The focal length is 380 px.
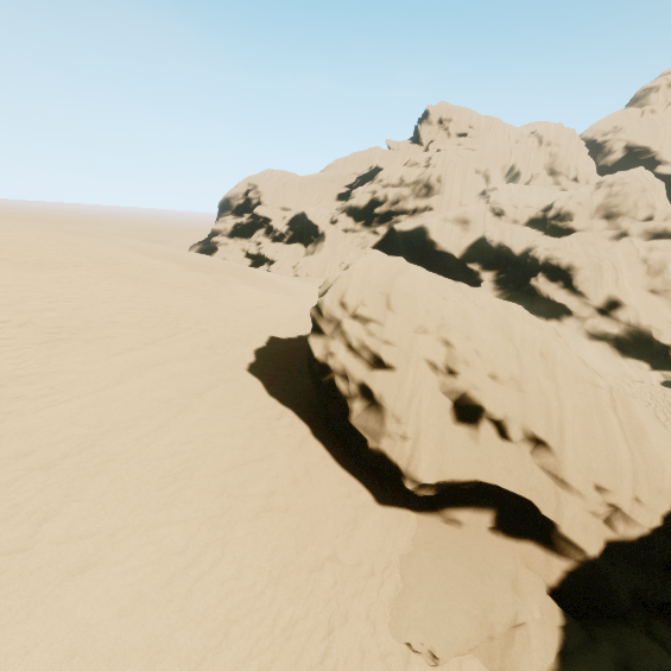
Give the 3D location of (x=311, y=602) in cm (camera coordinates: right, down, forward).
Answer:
(-33, 381, 553)

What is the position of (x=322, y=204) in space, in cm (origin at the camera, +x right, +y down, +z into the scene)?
(-205, -2094, 6034)

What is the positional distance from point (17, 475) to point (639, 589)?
33.8ft

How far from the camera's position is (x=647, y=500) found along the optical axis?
6.90 m

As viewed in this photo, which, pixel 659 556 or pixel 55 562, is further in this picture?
pixel 659 556

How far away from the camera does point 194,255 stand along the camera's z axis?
2733 centimetres

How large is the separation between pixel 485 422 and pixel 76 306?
11.3 m

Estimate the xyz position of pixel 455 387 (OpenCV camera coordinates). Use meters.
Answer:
(2.52, 1.09, 7.94)

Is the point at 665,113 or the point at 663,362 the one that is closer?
the point at 663,362

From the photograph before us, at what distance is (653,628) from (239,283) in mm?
18997

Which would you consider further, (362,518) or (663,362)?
(663,362)

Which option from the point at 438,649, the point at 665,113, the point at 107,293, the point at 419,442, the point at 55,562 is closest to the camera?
the point at 55,562

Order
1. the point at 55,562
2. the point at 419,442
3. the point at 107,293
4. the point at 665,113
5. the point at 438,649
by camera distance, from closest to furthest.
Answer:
the point at 55,562 → the point at 438,649 → the point at 419,442 → the point at 107,293 → the point at 665,113

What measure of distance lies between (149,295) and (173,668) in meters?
11.9

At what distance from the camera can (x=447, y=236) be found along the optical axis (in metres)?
38.4

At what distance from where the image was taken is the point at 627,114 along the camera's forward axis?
6378 cm

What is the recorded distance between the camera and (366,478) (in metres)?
8.39

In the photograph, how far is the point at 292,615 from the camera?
528cm

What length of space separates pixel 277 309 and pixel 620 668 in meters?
15.7

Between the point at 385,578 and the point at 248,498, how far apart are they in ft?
8.63

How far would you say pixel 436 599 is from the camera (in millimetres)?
5924

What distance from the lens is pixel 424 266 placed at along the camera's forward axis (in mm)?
41511

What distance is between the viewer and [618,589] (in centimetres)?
656
